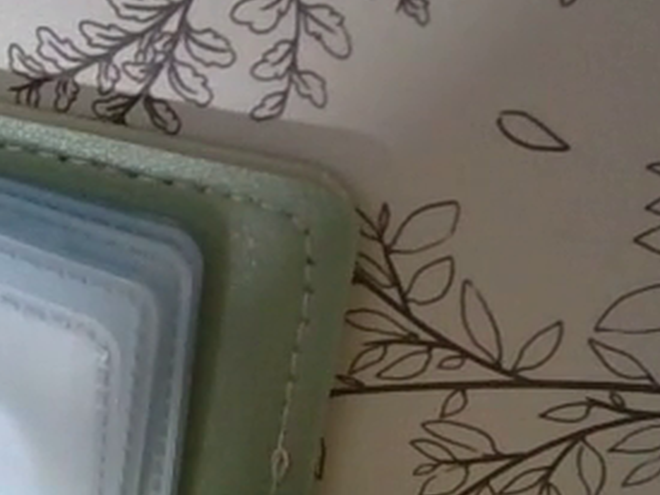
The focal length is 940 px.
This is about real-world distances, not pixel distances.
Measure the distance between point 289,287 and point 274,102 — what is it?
16 millimetres

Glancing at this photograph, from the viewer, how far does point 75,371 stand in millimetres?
76

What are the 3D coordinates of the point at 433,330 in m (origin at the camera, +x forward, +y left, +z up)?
(0.082, -0.009, -0.007)

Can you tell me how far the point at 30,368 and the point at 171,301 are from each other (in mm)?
14

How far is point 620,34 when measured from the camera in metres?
0.070

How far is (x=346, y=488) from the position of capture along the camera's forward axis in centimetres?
9.1

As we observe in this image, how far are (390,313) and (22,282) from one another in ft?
0.102

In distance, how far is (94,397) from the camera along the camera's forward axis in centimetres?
7.7

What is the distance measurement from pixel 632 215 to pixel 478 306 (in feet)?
0.048

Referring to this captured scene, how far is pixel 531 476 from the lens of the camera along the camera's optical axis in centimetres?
8.6

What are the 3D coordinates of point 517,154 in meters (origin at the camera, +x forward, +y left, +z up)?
(0.075, -0.015, 0.007)

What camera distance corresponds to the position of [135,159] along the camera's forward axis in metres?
0.079

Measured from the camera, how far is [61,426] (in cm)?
7.9

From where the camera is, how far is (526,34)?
0.232ft

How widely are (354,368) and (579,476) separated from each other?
2.2 centimetres

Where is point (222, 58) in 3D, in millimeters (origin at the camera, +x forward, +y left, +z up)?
(75, 9, 15)

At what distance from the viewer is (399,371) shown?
84mm
